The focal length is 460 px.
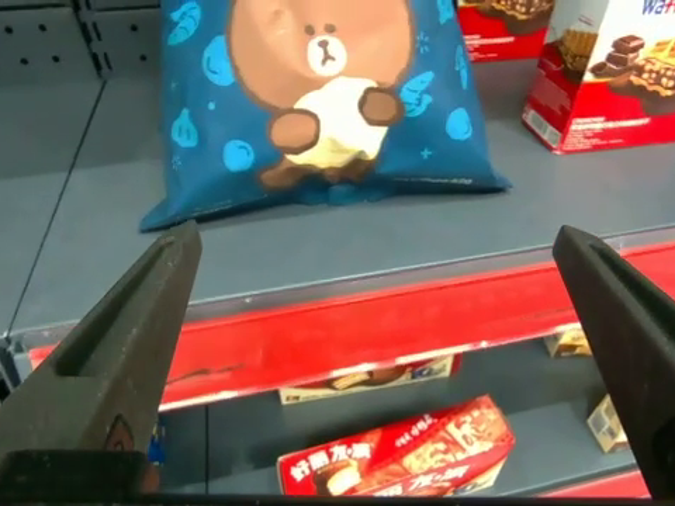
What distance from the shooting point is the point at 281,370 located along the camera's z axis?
0.230 metres

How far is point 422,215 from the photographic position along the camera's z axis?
0.865ft

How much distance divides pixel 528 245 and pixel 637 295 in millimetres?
153

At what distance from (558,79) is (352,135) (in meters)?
0.162

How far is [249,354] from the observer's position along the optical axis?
0.224 metres

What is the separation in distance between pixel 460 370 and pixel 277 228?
1.684 ft

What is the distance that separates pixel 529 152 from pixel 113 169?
0.284 m

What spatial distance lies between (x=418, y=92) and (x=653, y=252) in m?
0.158

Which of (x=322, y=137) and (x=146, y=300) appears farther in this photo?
(x=322, y=137)

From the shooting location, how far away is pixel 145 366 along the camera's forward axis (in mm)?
90

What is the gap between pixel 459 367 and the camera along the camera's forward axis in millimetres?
683

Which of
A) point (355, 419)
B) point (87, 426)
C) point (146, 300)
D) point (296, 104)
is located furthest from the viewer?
point (355, 419)

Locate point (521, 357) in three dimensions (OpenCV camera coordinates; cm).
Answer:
(28.3, 16.1, 69.6)

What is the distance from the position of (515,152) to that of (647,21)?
102 mm

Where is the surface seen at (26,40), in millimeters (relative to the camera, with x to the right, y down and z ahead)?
(-264, -181, 392)

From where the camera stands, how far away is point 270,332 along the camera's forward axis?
0.729 ft

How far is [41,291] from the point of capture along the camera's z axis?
22.9 centimetres

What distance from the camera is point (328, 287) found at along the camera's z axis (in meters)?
0.224

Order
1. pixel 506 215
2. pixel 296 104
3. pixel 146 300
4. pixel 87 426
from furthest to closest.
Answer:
pixel 506 215 > pixel 296 104 > pixel 146 300 > pixel 87 426

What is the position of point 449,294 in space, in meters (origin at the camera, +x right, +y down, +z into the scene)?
(0.058, 0.021, 0.234)

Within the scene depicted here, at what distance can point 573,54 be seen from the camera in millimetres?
280

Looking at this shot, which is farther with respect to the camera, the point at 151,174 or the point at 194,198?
the point at 151,174

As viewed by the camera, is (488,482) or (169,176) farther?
(488,482)
